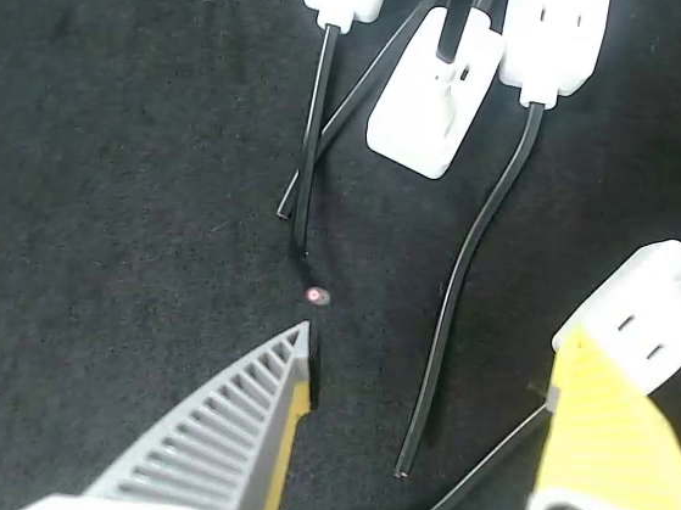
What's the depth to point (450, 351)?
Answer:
7.3 in.
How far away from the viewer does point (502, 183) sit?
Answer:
7.4 in.
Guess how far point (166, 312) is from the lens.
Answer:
7.4 in.
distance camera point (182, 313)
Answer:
7.4 in.
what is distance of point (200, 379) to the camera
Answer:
7.3 in.
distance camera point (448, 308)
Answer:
7.3 in.
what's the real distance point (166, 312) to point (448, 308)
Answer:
3.8 in.
